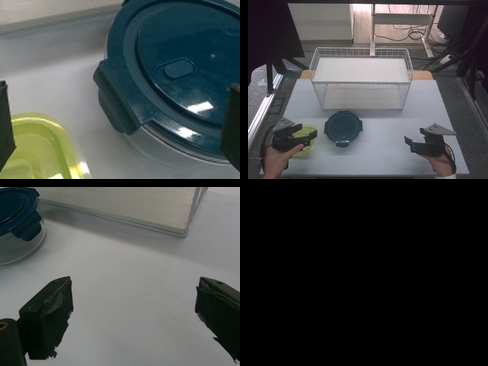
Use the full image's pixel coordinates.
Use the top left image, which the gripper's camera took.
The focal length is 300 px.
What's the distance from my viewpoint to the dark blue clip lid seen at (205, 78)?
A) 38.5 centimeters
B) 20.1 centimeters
B
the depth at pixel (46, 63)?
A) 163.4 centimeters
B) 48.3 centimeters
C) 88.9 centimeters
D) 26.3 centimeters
D
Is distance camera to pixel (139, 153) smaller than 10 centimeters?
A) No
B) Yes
A
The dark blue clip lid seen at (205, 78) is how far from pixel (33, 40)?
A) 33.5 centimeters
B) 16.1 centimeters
B
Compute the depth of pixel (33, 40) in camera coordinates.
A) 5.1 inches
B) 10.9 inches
B
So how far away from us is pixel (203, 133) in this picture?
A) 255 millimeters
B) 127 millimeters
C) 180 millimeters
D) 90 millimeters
C
